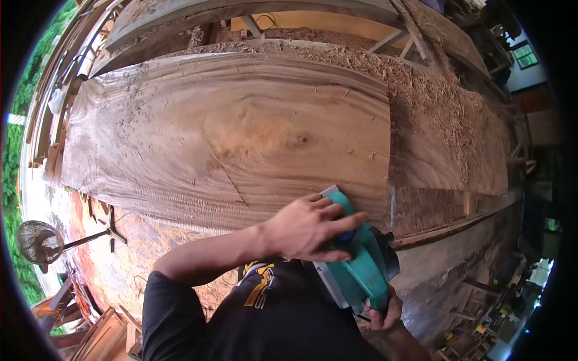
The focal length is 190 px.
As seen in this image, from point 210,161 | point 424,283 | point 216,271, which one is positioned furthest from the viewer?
point 424,283

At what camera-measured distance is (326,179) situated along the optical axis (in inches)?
14.98

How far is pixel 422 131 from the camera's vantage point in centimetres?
44.0

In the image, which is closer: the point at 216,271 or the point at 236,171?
the point at 216,271

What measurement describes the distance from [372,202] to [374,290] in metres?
0.214

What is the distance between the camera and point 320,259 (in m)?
0.262

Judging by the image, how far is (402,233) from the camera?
4.535 ft

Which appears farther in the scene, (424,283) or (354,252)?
(424,283)

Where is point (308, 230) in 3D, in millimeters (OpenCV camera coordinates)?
(33, 67, 255)

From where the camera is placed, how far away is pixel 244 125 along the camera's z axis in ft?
1.216

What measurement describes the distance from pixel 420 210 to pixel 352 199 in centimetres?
152.1

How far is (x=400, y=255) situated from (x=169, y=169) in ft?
5.770

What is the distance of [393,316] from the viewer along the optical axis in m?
0.232

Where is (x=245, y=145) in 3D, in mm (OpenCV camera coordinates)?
(-81, -79, 372)

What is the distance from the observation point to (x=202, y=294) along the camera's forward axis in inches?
51.28

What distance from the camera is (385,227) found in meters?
1.337

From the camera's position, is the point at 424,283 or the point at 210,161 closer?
the point at 210,161

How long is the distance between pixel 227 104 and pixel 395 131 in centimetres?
44.3

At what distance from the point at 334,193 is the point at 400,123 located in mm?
310

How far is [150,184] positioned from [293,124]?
367mm

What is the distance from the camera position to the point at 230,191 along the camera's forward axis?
0.371 metres

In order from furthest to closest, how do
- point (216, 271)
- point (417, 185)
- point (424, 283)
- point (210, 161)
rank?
1. point (424, 283)
2. point (417, 185)
3. point (210, 161)
4. point (216, 271)

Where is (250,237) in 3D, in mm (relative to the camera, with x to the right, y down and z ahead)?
(-51, 80, 264)
